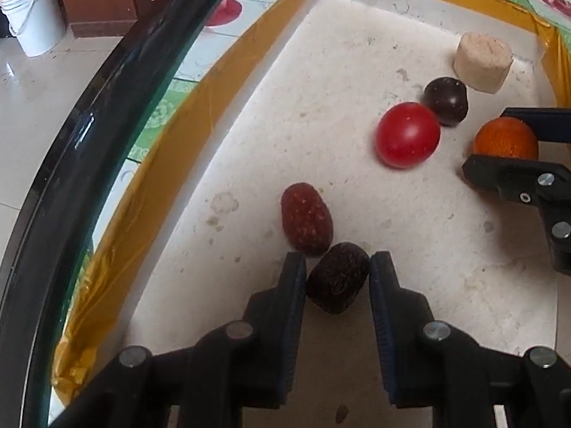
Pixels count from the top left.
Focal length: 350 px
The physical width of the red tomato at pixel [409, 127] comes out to 3.3 centimeters.
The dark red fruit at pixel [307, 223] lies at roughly 13.2 centimeters from the camera.
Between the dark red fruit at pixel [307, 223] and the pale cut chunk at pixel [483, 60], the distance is 14.7 centimeters.
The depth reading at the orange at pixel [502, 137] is 15.6 centimeters.
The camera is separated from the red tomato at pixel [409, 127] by 15.4 centimeters.
